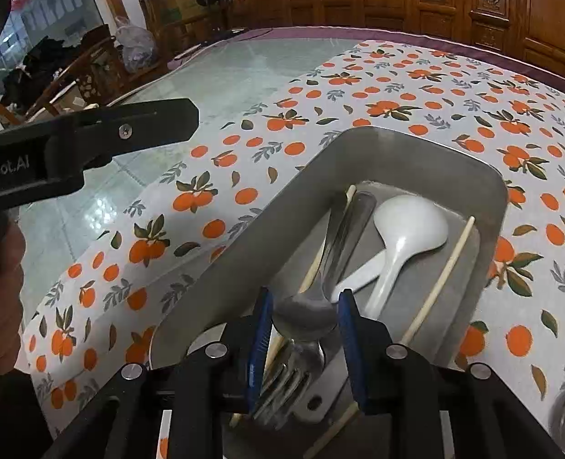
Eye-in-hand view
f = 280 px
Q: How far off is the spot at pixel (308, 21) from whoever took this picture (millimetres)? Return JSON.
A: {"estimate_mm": 1157}
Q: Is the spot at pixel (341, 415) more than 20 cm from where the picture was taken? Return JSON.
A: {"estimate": false}
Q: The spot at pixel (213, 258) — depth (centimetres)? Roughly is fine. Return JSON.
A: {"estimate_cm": 22}
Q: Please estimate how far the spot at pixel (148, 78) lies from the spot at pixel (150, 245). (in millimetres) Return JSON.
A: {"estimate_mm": 1700}
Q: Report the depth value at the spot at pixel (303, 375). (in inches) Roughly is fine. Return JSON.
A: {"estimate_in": 6}
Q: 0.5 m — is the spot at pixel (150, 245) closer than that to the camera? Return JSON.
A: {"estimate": true}
